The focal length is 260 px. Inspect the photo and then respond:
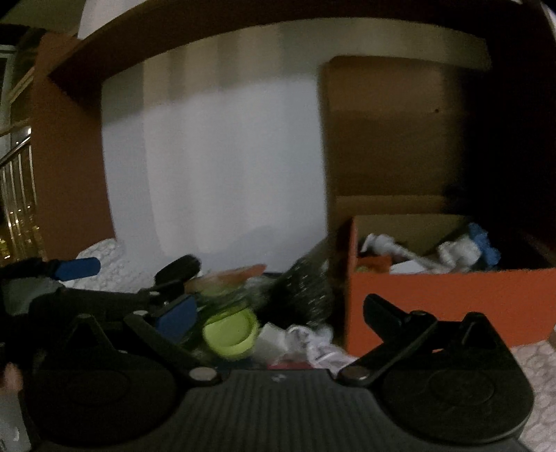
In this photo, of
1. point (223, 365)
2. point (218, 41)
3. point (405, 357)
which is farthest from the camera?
point (218, 41)

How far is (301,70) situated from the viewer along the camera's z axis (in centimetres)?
36.3

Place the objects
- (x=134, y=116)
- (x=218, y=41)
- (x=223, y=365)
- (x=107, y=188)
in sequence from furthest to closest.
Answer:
(x=107, y=188)
(x=134, y=116)
(x=218, y=41)
(x=223, y=365)

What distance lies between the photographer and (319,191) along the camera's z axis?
423 millimetres

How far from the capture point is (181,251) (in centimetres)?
50.6

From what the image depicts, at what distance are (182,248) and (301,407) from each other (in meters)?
0.50

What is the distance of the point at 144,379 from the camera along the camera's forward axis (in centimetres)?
5.0

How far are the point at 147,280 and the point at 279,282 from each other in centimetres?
33.5

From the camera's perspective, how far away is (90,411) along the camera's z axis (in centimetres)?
3.4

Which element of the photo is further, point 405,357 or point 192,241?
point 192,241

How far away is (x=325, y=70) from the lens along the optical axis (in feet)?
1.17

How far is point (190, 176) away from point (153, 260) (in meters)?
0.21

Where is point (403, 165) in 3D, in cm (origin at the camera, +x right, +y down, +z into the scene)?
(19.3, -11.4, 36.8)

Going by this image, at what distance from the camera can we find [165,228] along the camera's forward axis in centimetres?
49.7

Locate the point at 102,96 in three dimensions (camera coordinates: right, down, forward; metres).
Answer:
(-0.410, -0.323, 0.428)

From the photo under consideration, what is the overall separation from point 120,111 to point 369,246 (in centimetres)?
55.8

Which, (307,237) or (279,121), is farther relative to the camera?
(307,237)

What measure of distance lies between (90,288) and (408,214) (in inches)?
24.40

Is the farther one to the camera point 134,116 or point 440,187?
point 134,116

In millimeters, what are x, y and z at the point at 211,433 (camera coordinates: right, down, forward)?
(-13, 37, 38)

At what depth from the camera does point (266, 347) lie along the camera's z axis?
0.24 metres

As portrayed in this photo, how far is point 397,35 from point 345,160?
10.02 inches

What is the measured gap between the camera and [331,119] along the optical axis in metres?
0.37
